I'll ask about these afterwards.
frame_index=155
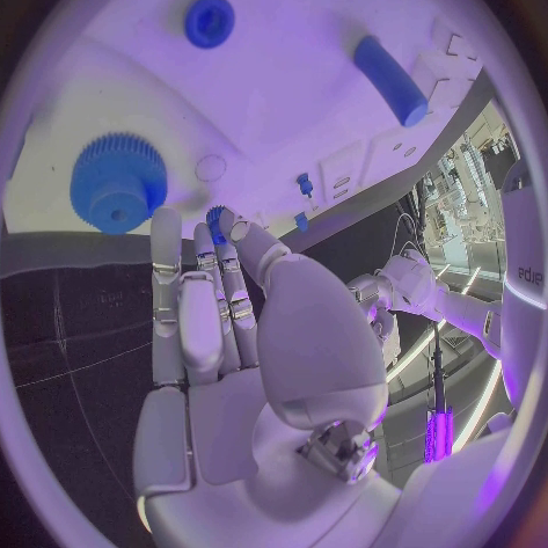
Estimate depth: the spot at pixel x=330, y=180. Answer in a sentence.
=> Along the camera's viewing axis, the spot at pixel x=330, y=180 is 17.7 cm out.
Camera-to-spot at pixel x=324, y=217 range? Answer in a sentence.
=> The spot at pixel x=324, y=217 is at a depth of 35.3 cm.
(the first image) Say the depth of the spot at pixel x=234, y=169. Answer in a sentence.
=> The photo places the spot at pixel x=234, y=169 at a depth of 11.3 cm.
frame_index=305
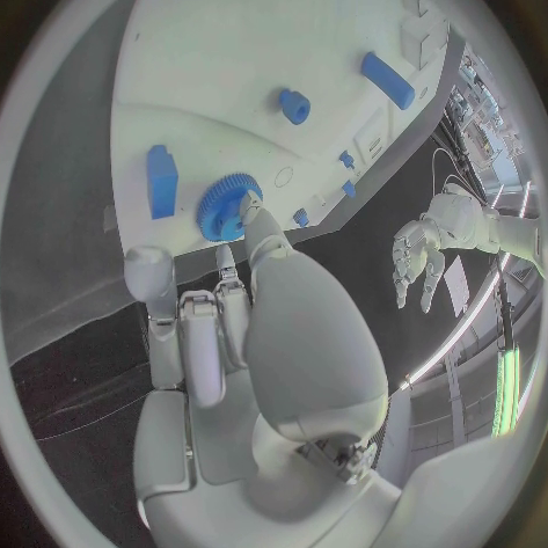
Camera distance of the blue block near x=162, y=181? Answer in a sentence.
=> The blue block near x=162, y=181 sits 5.2 cm from the camera.
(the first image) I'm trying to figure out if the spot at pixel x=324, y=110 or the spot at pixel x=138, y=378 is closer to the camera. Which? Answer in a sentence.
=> Depth-wise, of the spot at pixel x=324, y=110 and the spot at pixel x=138, y=378, the nearer is the spot at pixel x=324, y=110.
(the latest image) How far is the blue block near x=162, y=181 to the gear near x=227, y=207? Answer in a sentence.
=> The distance from the blue block near x=162, y=181 to the gear near x=227, y=207 is 6.3 cm.
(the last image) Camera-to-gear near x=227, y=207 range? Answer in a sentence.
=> The estimated depth of the gear near x=227, y=207 from the camera is 11.4 cm.
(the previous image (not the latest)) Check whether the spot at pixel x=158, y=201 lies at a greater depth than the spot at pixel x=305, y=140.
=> No.
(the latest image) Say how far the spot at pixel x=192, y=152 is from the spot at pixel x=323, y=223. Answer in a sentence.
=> The direct distance between the spot at pixel x=192, y=152 and the spot at pixel x=323, y=223 works out to 40.3 cm.
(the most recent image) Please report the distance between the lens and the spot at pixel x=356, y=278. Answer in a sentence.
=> The distance between the camera and the spot at pixel x=356, y=278 comes out to 93.3 cm.
